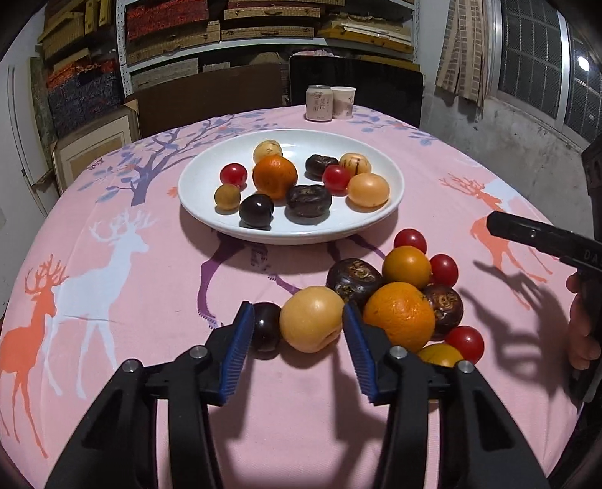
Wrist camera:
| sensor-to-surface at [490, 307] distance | 15.5 cm. |
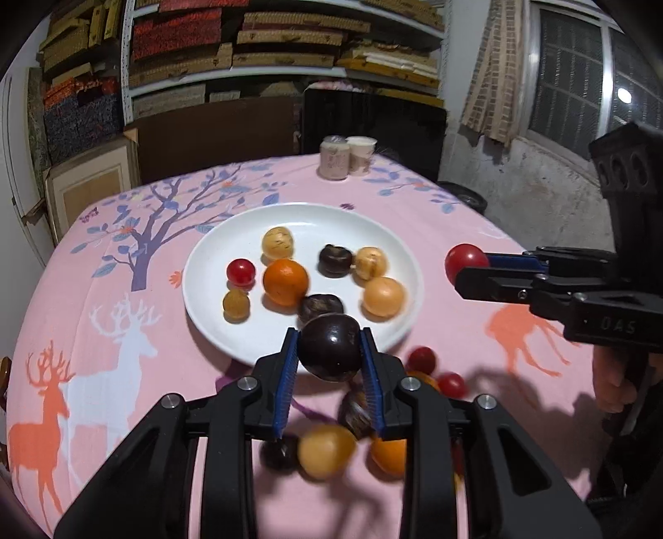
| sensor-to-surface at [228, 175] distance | 51.7 cm. |
